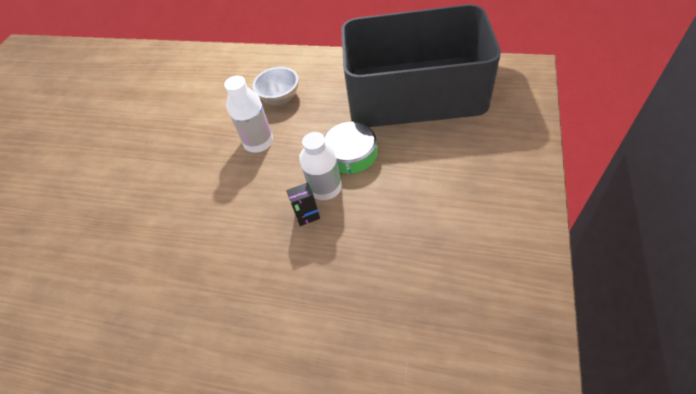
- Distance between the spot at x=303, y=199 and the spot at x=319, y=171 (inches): 1.8
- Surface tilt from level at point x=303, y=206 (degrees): 90
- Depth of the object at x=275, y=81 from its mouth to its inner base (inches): 1.4
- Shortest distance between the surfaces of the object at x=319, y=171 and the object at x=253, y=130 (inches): 4.3
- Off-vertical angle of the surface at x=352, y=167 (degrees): 0
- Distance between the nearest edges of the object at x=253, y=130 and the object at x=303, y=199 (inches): 5.8
